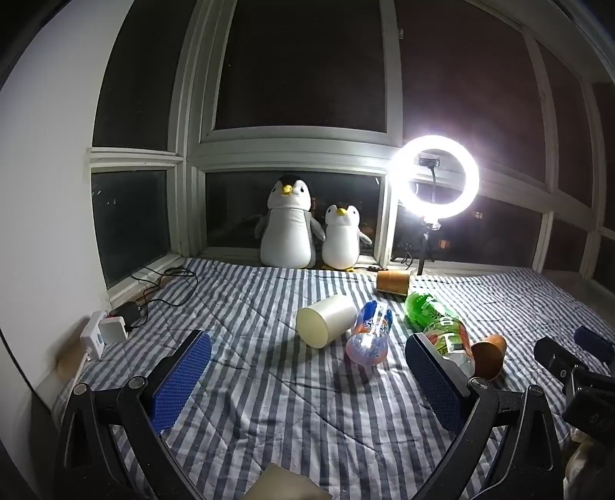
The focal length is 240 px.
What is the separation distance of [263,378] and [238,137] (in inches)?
27.57

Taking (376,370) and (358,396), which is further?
(376,370)

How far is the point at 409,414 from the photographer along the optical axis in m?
0.243

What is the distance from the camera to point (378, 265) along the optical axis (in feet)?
2.634

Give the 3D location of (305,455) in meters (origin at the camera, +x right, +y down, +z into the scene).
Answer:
(-0.003, 0.212, 0.195)

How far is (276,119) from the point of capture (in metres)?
0.671

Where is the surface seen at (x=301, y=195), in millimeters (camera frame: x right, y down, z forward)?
(-20, -194, 668)

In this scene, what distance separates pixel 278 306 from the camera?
1.662 feet

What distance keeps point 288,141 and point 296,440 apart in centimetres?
73.8

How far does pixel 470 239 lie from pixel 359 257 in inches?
18.92

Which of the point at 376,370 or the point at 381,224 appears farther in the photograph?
the point at 381,224

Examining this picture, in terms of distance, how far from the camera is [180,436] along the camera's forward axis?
0.633 feet

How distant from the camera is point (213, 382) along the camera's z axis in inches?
11.30

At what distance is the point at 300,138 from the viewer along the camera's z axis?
66.4cm

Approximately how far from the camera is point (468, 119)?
24.02 inches

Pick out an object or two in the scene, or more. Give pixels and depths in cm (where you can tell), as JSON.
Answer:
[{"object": "lit ring light", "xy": [434, 173]}, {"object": "white paper cup", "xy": [326, 321], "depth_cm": 35.7}, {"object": "power strip", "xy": [101, 333]}, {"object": "brown cup", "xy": [488, 356], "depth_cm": 27.5}, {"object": "blue-and-orange can", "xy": [371, 333], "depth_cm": 32.7}]

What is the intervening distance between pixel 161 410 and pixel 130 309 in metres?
0.459
